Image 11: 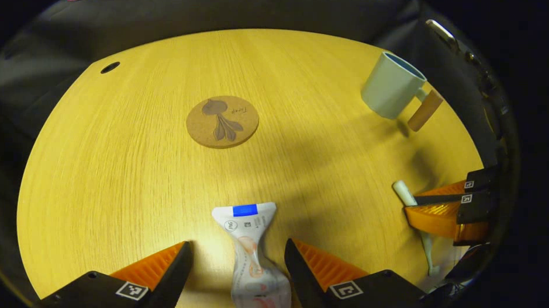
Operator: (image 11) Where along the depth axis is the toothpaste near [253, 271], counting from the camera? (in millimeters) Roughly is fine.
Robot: 106 mm.
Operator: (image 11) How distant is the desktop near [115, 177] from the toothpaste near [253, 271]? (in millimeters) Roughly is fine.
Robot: 167 mm.
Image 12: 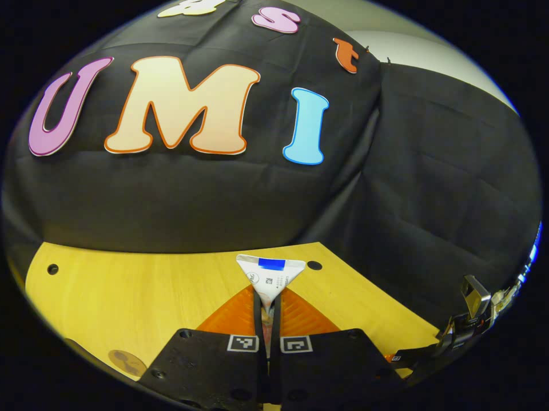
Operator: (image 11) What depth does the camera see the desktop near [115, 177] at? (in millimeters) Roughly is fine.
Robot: 139 mm.
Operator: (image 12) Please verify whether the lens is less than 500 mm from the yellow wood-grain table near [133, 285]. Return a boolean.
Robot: True
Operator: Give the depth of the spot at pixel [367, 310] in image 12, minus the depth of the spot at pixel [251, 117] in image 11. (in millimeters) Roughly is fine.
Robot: 188 mm.
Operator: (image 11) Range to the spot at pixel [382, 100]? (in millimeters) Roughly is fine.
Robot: 228 mm.
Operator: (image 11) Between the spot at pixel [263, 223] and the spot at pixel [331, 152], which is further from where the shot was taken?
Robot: The spot at pixel [331, 152].
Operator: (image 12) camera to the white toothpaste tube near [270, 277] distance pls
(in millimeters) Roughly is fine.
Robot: 122 mm.
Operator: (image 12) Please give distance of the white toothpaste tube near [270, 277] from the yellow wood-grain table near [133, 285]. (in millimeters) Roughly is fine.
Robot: 400 mm.
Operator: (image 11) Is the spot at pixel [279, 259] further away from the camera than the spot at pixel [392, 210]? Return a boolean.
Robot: False
